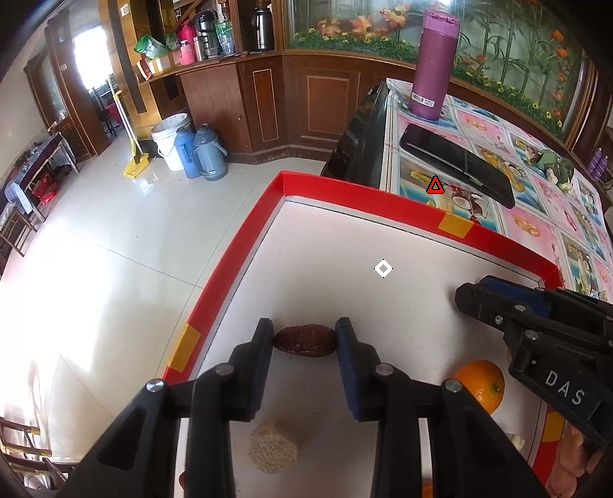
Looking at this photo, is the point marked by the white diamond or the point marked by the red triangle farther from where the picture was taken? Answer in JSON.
{"estimate": "point marked by the red triangle"}
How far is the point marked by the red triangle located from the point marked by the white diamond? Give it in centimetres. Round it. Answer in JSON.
{"estimate_cm": 15}
